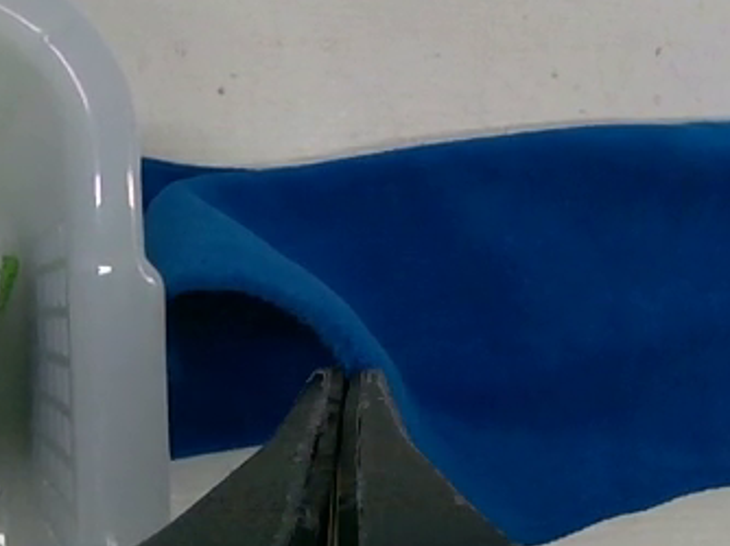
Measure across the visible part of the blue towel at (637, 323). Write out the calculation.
True span ≈ 13.1 cm
Opposite edges: (613, 127), (660, 500)
Apparent span = √((660 - 613)² + (500 - 127)²) = 376 px
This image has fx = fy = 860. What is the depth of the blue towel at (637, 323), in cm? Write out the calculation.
Distance from the camera = focal length × true span / apparent span = 860 × 13.1 / 376 = 30.0 cm
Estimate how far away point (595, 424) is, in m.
0.291
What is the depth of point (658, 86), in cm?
31.9
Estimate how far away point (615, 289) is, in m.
0.290
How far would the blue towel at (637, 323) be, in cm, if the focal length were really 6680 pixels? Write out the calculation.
Distance from the camera = focal length × true span / apparent span = 6680 × 13.1 / 376 = 232.7 cm
